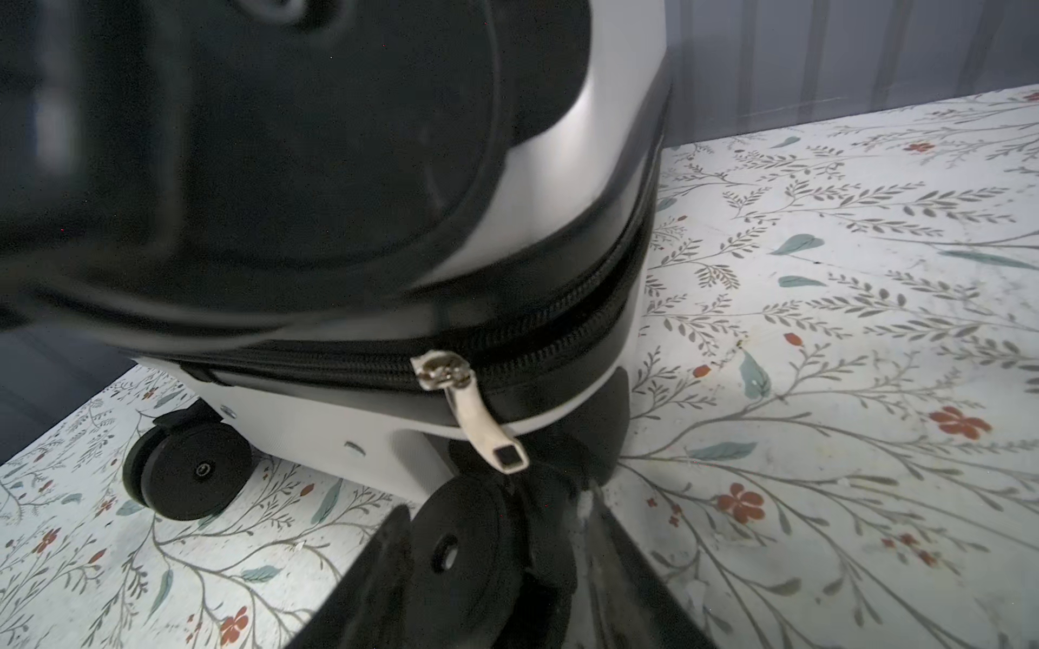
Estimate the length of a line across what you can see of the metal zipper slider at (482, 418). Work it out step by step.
Actual span ≈ 3.9 cm
Endpoints: (426, 353), (525, 468)
Span in the image = √((525 - 426)² + (468 - 353)²) = 152 px
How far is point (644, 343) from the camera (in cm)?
23.1
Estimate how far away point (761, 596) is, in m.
0.129
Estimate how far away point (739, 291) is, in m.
0.235
